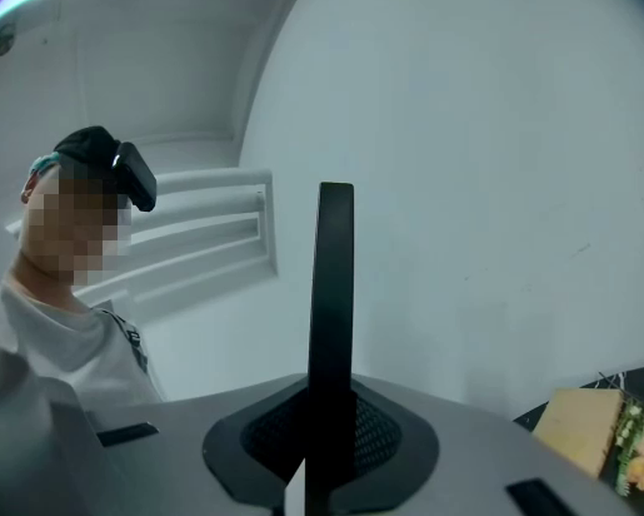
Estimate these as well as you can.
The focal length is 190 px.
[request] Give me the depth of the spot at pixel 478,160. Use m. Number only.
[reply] 0.334
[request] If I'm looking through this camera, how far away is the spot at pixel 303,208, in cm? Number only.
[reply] 87.8
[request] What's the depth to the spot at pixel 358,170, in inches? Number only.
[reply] 23.7
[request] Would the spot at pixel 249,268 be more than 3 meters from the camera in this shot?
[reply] No.
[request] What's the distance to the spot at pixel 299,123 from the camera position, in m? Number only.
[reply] 0.762
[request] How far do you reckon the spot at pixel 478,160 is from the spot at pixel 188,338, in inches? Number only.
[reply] 56.4
